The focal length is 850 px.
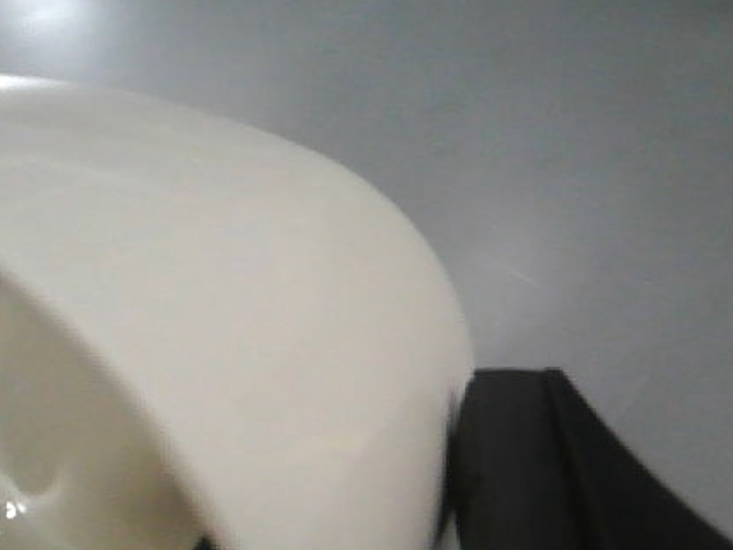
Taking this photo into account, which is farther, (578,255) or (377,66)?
(377,66)

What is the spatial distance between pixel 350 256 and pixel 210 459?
39mm

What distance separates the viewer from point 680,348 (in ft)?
4.374

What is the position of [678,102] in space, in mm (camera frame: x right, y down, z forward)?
(678, -373, 1804)

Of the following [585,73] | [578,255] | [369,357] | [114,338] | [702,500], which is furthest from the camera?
[585,73]

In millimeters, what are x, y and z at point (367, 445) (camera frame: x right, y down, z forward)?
(0, 20, 105)

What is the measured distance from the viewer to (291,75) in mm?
1989

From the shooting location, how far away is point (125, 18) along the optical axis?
2255 millimetres

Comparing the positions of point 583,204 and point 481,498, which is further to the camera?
point 583,204

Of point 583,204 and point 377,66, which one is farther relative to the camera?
point 377,66

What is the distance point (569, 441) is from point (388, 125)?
1.751 meters

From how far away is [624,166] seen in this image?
1.659 meters

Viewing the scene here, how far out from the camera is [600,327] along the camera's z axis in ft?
4.503

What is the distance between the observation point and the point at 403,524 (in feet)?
0.355

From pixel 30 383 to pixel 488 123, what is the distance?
1.687 metres

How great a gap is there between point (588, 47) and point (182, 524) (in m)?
1.985

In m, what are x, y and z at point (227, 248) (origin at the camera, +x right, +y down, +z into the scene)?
(-0.017, -0.003, 0.108)

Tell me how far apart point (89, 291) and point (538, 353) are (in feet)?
4.251

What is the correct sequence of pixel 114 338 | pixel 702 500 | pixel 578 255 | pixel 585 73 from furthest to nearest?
pixel 585 73, pixel 578 255, pixel 702 500, pixel 114 338

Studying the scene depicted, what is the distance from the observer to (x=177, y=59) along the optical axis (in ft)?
6.827

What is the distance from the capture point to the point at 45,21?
2268mm

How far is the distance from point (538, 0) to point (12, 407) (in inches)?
86.31

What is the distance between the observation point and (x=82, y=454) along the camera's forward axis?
0.590ft
